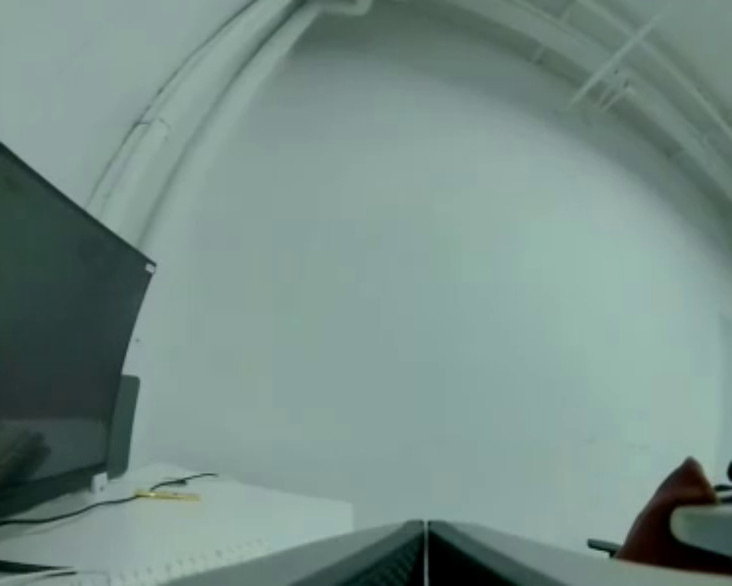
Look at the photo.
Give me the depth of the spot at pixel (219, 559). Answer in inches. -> 13.7
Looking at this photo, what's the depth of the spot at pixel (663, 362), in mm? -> 1135
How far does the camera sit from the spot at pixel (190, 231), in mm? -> 999
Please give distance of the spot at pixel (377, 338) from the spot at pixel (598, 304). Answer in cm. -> 107.0
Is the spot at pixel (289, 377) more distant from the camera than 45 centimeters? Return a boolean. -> True
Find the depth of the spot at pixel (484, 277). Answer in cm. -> 109.3
